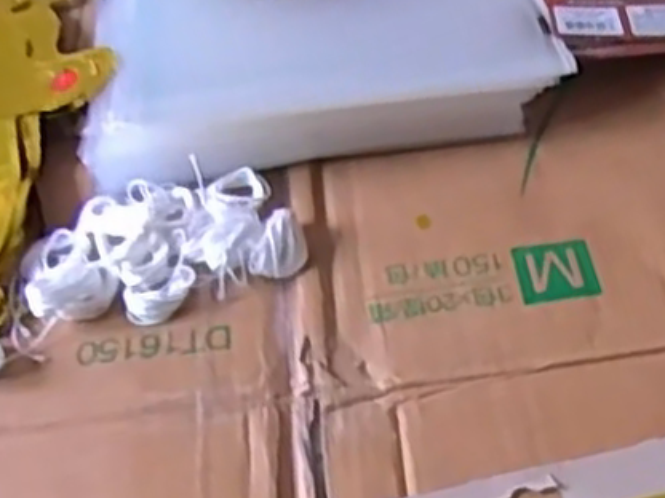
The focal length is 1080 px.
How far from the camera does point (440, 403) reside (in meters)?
0.422

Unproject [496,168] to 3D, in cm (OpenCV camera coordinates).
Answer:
(7.8, -3.8, 50.9)

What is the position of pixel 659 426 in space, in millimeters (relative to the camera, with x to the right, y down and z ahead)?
(124, 68, 400)

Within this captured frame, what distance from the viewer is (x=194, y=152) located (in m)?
0.502

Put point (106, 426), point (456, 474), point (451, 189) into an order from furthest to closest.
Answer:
point (451, 189), point (106, 426), point (456, 474)

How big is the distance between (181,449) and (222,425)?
0.72 inches

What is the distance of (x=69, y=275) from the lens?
0.479 meters

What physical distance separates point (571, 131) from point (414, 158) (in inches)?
3.07

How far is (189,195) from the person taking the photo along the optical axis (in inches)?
20.21

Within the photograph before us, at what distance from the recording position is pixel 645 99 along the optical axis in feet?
1.743

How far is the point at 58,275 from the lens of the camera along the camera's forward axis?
479mm

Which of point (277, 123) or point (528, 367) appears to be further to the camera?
point (277, 123)

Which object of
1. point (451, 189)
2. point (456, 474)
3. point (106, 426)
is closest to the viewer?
point (456, 474)

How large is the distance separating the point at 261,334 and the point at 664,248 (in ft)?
0.582

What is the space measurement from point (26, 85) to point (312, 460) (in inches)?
10.70

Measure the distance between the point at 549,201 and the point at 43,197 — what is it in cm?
23.9

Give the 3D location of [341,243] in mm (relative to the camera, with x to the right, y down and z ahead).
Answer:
(4, -2, 489)

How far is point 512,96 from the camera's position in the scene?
0.508m

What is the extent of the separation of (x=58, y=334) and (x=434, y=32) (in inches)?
9.08

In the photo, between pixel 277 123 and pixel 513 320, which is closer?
pixel 513 320

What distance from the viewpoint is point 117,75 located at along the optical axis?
21.79 inches

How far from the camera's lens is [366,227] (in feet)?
1.621

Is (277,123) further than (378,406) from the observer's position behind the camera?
Yes
